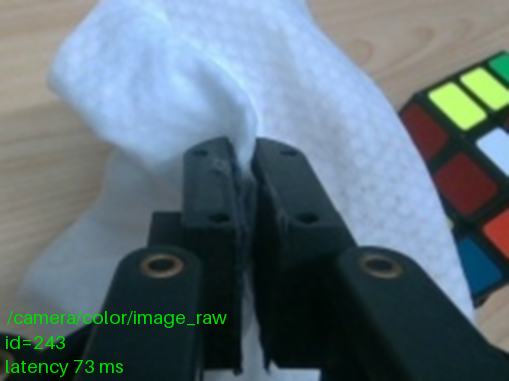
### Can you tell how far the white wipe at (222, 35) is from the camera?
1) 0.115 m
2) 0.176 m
1) 0.115 m

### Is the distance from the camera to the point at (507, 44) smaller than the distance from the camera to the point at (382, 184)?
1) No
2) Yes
1) No

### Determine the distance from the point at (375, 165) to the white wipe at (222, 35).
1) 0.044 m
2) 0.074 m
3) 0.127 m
1) 0.044 m

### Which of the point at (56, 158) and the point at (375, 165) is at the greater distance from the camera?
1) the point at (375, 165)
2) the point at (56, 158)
2) the point at (56, 158)

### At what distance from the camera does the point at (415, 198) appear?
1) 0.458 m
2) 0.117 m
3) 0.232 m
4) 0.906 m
2) 0.117 m

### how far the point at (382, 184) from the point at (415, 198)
0.008 m

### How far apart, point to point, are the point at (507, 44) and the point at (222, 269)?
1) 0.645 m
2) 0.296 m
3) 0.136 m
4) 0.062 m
2) 0.296 m

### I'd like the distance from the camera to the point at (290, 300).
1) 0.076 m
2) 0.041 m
1) 0.076 m

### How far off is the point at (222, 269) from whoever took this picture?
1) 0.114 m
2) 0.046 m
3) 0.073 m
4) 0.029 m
3) 0.073 m

